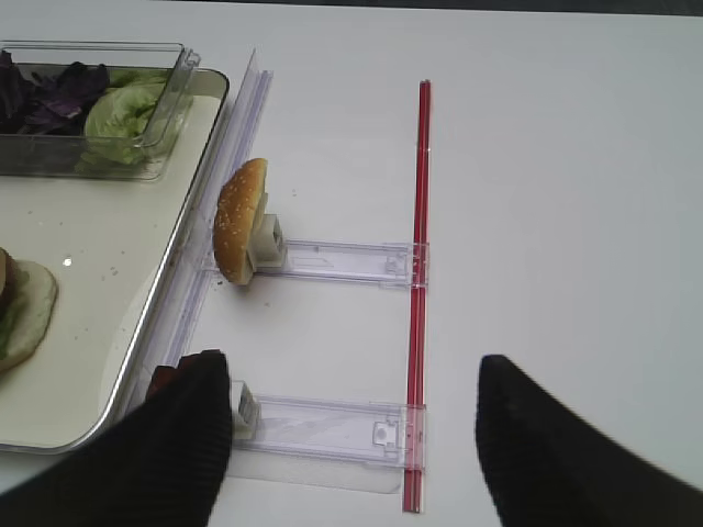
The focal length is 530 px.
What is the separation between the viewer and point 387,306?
388mm

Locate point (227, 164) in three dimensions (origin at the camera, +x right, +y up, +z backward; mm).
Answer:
(-113, 74, -479)

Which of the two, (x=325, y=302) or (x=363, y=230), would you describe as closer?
(x=325, y=302)

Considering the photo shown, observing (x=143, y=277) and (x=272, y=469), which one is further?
(x=143, y=277)

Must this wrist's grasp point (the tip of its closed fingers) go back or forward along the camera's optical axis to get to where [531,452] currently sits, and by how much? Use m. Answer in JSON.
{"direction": "back", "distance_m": 0.031}

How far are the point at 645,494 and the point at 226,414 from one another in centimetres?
8.0

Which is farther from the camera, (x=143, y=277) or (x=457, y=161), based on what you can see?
(x=457, y=161)

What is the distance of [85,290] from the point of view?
1.311ft

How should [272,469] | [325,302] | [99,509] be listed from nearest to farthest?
[99,509]
[272,469]
[325,302]

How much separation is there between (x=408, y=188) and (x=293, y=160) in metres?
0.11

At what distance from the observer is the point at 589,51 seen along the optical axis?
1.859ft

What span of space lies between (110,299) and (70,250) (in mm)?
62

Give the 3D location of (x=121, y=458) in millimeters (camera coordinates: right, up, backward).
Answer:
(-33, -30, -77)

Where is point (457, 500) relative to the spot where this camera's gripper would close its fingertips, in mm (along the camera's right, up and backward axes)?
(59, -113, -192)

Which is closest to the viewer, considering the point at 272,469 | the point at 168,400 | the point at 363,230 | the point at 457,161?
the point at 168,400

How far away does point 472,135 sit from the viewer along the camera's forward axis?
49.4cm

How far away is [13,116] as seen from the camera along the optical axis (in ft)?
1.55

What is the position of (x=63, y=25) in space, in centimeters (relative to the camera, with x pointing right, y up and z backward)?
(-33.3, 25.3, -61.8)

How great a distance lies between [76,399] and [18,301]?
83 mm

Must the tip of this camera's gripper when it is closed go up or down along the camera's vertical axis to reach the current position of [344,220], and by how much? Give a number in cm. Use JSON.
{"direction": "up", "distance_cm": 5.5}

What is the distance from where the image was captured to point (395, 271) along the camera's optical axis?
0.41 m

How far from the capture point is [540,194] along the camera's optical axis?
0.45m

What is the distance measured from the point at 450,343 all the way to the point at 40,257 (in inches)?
12.56

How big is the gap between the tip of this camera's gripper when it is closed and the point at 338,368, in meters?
0.25

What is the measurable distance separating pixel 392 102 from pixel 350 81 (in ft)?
0.17

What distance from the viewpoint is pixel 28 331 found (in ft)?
1.20

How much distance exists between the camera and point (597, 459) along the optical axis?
0.08 m
